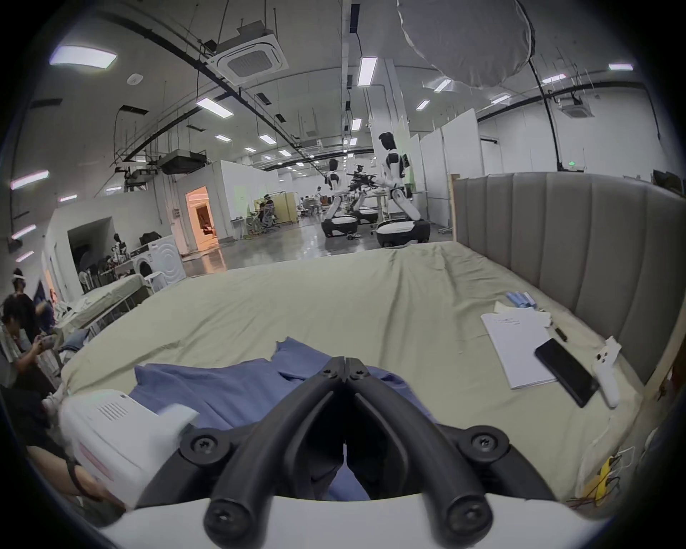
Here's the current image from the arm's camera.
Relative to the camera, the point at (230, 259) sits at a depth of 423 centimetres.
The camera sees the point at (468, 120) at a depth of 173 centimetres.
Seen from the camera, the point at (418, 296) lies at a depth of 55 centimetres.
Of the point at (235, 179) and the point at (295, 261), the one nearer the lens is the point at (295, 261).
